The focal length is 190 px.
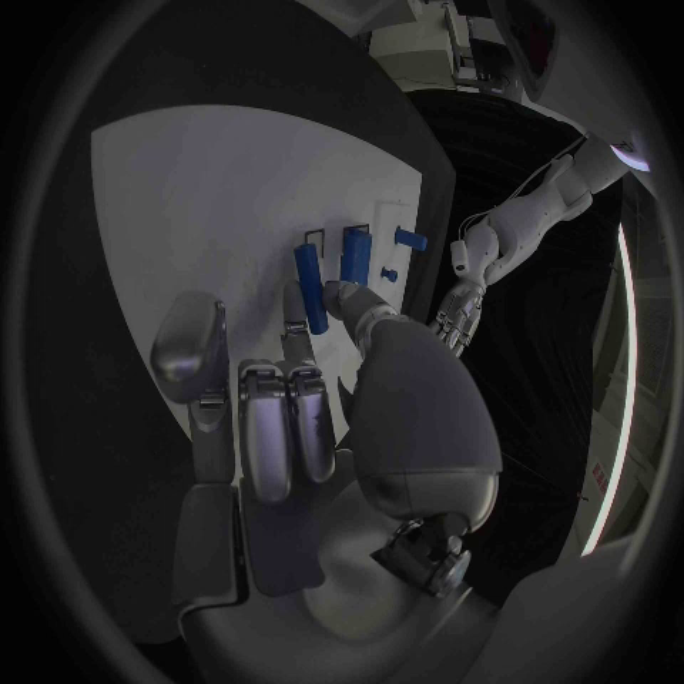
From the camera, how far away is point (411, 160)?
23.0cm

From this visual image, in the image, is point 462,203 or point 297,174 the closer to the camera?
point 297,174

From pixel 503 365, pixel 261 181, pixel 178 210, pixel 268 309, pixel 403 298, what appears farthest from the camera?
pixel 503 365

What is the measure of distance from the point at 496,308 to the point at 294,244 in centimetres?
103.0

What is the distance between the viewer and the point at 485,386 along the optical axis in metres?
0.88

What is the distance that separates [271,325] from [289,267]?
3.8cm

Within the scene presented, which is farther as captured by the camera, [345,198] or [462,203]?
[462,203]

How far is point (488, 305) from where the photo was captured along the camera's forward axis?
2.561 feet

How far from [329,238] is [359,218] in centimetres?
4.7

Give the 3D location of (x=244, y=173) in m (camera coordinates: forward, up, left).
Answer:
(0.086, 0.076, 0.052)

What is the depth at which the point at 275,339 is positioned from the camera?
150mm

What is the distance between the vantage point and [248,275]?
4.44 inches

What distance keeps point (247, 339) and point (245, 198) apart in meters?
0.07

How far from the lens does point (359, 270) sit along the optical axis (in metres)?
0.16

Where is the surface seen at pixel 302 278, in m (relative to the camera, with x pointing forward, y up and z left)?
(0.131, 0.035, 0.024)

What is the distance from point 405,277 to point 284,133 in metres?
0.30

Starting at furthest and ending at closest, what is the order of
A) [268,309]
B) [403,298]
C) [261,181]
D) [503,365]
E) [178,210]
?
[503,365] > [403,298] > [268,309] > [261,181] > [178,210]

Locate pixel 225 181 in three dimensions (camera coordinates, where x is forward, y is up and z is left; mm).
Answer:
(80, 69, 60)

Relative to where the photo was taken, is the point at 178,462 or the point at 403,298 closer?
the point at 178,462

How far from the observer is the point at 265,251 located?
0.12 m

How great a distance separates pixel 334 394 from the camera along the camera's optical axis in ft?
0.85

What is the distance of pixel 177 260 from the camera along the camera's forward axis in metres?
0.07

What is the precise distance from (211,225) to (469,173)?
55.42 inches
